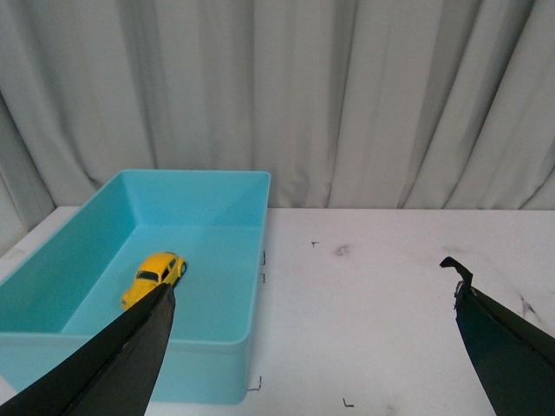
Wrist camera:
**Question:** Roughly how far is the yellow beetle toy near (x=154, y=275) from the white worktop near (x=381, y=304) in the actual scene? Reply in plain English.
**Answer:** Measured in 3D, the distance from the yellow beetle toy near (x=154, y=275) to the white worktop near (x=381, y=304) is 282 millimetres.

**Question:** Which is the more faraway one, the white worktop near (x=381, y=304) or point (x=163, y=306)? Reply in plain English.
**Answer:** Between the white worktop near (x=381, y=304) and point (x=163, y=306), the more distant from the lens is the white worktop near (x=381, y=304).

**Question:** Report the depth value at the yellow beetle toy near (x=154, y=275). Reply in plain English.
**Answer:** From where the picture was taken, the yellow beetle toy near (x=154, y=275) is about 405 millimetres away.

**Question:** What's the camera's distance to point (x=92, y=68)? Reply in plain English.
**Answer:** As far as I can tell, point (x=92, y=68) is 444 millimetres from the camera.

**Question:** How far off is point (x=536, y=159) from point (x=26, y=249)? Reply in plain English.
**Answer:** Point (x=26, y=249) and point (x=536, y=159) sit about 796 millimetres from each other.

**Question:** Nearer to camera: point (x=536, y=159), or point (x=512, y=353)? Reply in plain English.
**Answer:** Of point (x=536, y=159) and point (x=512, y=353), the camera is closer to point (x=512, y=353).

